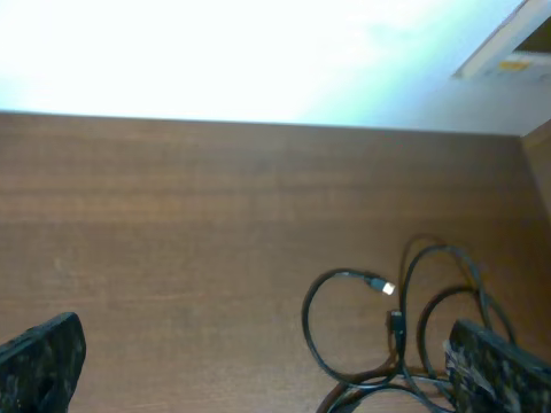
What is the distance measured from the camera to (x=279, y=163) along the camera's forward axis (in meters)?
0.527

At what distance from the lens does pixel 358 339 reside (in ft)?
1.521

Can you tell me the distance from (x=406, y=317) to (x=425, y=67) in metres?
0.319

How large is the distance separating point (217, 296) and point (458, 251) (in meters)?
0.349

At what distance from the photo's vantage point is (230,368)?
41.8 cm

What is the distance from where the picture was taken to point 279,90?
477mm

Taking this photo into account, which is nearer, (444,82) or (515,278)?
(444,82)

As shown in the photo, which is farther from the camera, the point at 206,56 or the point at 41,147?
the point at 41,147

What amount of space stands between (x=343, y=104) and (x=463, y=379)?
47.3 centimetres

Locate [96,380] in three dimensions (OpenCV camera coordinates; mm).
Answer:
(-187, 182, 385)

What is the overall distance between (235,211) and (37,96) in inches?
11.02

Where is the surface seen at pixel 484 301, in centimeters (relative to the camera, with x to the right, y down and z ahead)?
(29.0, 13.1, 51.8)

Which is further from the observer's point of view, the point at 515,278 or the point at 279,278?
the point at 515,278

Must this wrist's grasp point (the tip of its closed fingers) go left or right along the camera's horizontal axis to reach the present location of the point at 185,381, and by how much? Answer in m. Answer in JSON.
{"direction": "left", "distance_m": 0.096}

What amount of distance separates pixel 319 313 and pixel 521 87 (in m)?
0.417

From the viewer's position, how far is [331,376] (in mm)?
439

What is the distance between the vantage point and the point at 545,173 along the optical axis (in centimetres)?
61.9

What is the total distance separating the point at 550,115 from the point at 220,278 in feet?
1.890

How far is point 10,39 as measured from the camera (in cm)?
36.3

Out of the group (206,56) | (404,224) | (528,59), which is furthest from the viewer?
(404,224)

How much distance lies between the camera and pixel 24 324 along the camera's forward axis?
15.26 inches

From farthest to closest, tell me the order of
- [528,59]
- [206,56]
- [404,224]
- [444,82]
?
1. [404,224]
2. [444,82]
3. [528,59]
4. [206,56]

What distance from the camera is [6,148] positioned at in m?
0.448

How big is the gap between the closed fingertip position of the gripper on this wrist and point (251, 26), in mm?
360

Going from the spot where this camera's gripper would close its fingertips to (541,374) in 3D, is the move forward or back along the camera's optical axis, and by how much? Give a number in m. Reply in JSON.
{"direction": "back", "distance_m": 0.027}

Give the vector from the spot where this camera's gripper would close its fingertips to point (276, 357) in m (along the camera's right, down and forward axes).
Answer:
(0.002, 0.141, 0.339)

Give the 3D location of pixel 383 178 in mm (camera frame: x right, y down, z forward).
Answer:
(162, -42, 559)
